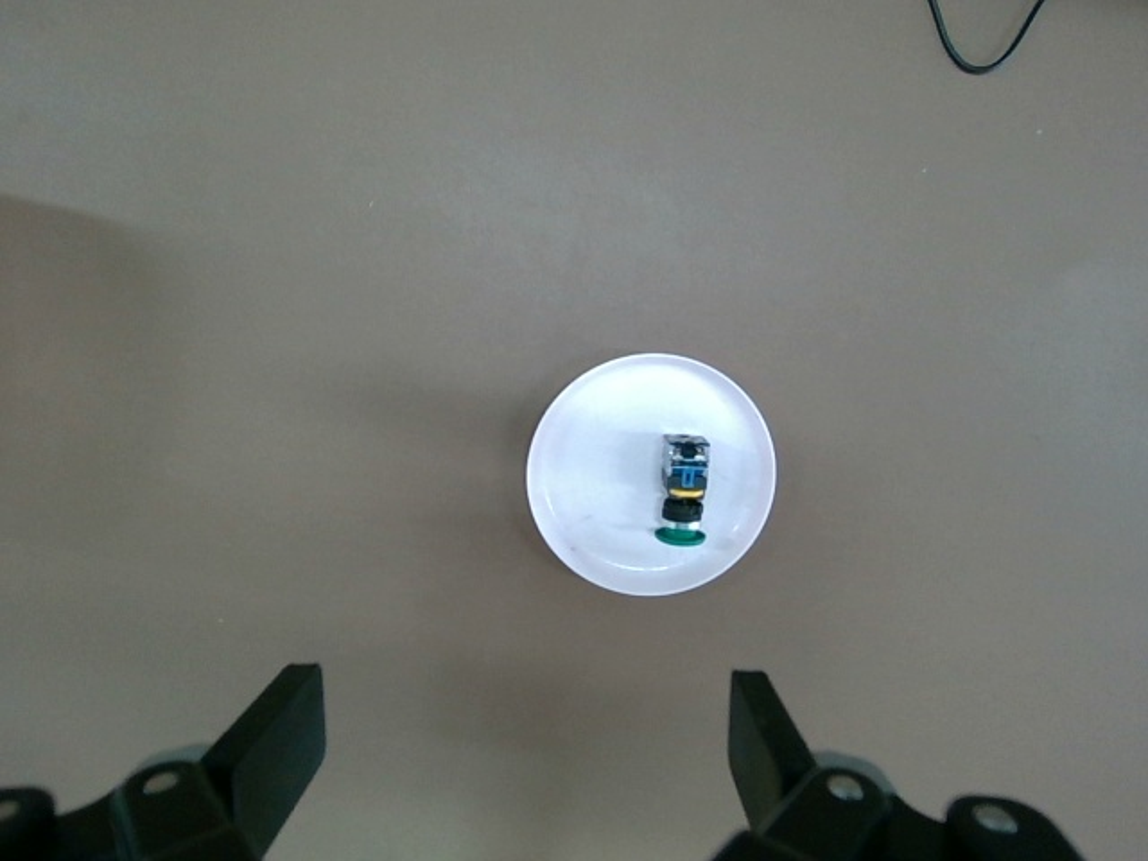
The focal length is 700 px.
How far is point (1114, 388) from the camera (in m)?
0.526
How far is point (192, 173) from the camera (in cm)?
49.5
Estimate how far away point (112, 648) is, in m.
0.561
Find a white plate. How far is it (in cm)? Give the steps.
Location: (596, 494)
Opposite edges: (542, 419), (760, 529)
Apparent size = sqrt((760 - 542)**2 + (529 - 419)**2) = 244 px
Physical size ~ 18.5 cm
Distance from the camera = focal length * physical size / apparent size = 700 * 18.5 / 244 = 53.1 cm
